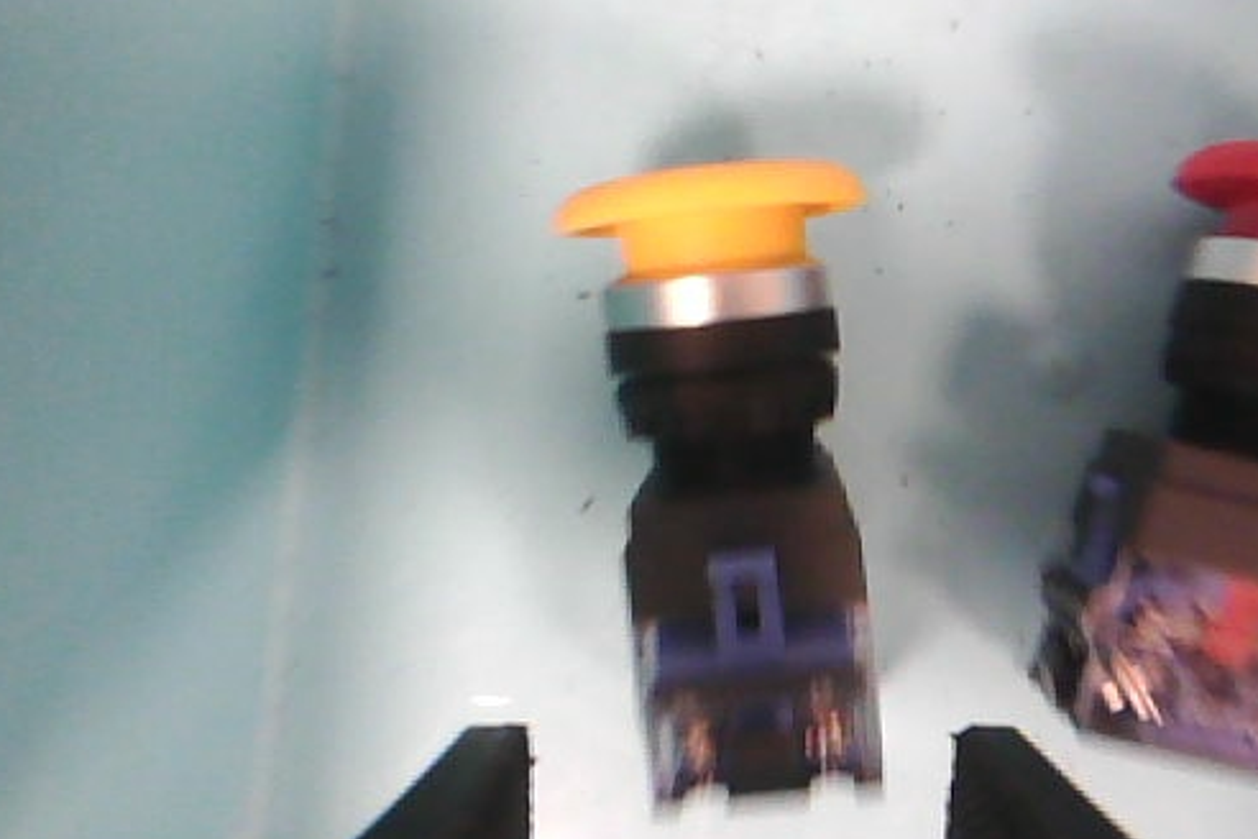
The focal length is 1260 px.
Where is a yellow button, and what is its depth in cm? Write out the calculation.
Position in the image: (729, 213)
Edges: (569, 233), (859, 203)
Size in pixels = √((859 − 569)² + (233 − 203)²) = 292 px
Physical size ≈ 3.5 cm
Depth = focal length × physical size ÷ size in pixels = 1260 × 3.5 ÷ 292 = 15.1 cm
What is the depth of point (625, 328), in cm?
15.0
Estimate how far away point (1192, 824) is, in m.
0.191
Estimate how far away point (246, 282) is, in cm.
18.6
